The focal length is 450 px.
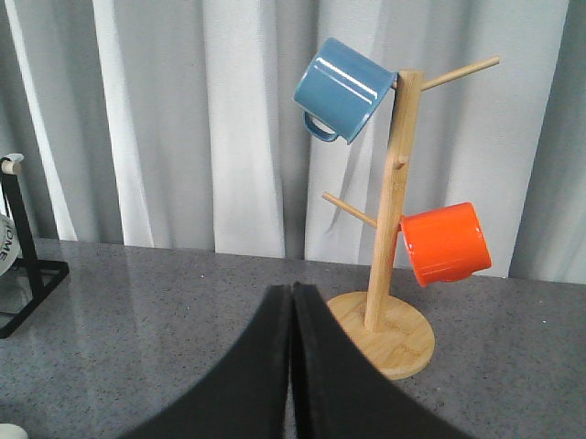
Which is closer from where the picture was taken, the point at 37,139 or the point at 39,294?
the point at 39,294

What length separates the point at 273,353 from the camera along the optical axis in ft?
0.262

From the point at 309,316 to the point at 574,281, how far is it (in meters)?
0.648

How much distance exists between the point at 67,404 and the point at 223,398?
16.73 inches

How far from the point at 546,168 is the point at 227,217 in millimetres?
416

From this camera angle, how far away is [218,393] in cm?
6.7

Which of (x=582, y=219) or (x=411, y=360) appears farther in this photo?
(x=582, y=219)

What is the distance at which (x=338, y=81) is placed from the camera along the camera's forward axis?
375 mm

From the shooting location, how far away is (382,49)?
514mm

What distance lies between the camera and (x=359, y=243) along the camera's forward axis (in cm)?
62.2

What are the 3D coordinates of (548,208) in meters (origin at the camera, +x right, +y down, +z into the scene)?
(0.329, -0.001, 0.578)

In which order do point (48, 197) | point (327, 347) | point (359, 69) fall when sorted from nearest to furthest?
1. point (327, 347)
2. point (359, 69)
3. point (48, 197)

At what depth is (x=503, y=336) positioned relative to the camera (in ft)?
1.678

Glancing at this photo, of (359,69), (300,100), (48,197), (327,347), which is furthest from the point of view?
(48,197)

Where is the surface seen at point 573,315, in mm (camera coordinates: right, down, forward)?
(341, 129, 548)

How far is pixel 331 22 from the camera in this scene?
50.9 centimetres

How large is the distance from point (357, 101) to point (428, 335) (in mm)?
272

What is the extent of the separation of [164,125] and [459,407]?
0.479m

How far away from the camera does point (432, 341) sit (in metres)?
0.484

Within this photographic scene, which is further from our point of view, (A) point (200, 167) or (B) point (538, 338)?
(A) point (200, 167)

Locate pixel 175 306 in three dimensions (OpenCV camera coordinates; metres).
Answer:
(-0.137, 0.117, 0.542)

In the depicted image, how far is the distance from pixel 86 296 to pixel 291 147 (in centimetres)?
31.8

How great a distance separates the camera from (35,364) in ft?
1.492
